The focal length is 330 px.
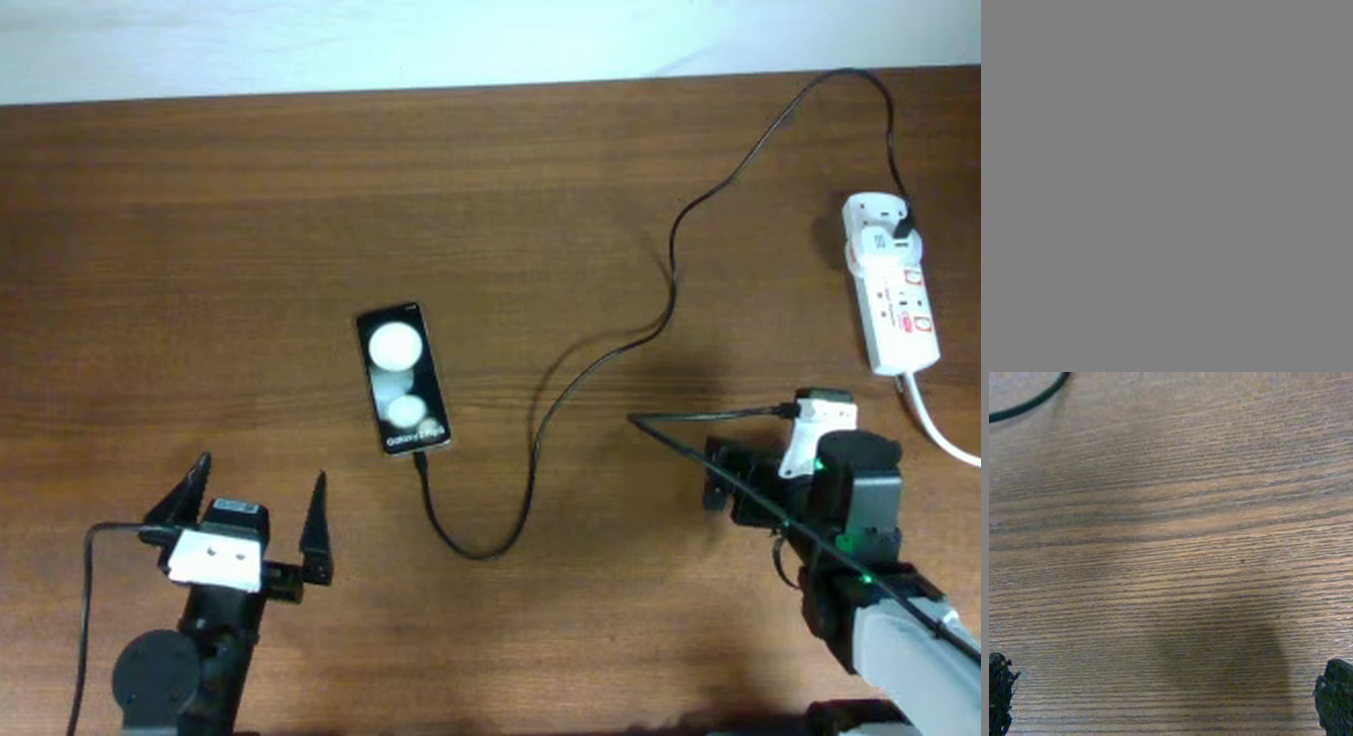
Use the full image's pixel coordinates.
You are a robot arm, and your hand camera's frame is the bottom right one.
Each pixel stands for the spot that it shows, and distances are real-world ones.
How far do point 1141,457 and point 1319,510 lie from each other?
88mm

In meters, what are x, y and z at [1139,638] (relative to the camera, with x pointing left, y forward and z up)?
(0.013, 0.132, -0.034)

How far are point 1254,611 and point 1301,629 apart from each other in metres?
0.02

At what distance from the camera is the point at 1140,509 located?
0.15m

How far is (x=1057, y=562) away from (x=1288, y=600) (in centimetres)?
10.2

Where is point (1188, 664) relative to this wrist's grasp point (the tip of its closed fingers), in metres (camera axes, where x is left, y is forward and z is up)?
(-0.008, 0.030, -0.008)

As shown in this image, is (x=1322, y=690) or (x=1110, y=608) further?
(x=1110, y=608)

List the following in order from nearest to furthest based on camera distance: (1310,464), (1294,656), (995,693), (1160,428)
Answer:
(995,693) < (1294,656) < (1310,464) < (1160,428)

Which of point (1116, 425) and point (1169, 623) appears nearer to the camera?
point (1169, 623)

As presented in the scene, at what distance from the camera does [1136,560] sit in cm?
14.5

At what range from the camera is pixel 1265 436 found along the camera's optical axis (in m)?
0.16

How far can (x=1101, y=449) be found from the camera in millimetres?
172

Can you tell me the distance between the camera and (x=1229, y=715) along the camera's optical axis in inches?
4.58

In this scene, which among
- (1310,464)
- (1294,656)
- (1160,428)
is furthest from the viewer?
(1160,428)

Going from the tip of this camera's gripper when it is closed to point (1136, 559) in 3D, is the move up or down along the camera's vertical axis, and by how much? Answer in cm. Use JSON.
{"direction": "up", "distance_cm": 3.2}

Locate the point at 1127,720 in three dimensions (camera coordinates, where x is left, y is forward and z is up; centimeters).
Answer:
(1.6, 12.2, -6.2)

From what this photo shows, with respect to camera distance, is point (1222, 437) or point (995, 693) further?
point (1222, 437)

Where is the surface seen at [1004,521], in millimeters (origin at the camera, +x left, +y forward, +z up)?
(85, 167, 17)

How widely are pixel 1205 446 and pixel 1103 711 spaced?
0.413ft

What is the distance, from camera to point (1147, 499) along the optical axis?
155 millimetres

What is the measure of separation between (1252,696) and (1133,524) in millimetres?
87

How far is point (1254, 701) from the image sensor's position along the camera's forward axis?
4.60 inches

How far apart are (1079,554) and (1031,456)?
0.232 ft

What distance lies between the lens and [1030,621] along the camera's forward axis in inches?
5.66

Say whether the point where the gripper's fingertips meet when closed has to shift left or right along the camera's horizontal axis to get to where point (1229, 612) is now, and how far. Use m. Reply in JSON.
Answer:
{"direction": "right", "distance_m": 0.024}

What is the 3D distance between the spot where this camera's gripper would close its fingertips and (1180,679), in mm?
32

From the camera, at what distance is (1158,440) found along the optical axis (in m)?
0.17
